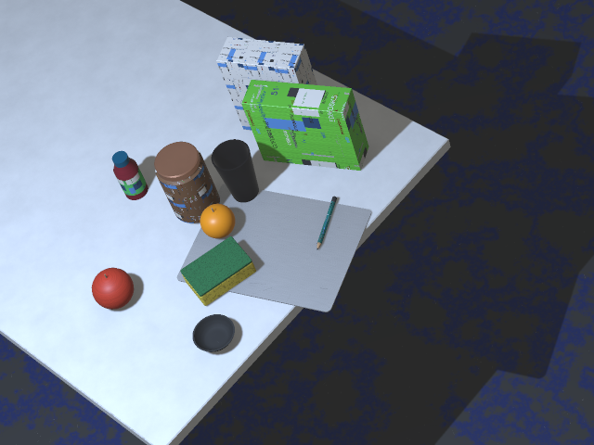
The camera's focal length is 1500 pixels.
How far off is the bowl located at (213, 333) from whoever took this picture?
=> 2.63 m.
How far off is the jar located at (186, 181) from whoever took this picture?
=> 2.68 m.
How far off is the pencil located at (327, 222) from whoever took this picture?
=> 2.71 m.
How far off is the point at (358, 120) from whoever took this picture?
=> 2.73 m.
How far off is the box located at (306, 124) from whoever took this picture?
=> 2.70 m.
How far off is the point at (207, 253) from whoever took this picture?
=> 2.69 m.
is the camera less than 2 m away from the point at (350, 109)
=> No.
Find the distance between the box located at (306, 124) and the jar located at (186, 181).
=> 0.24 m.
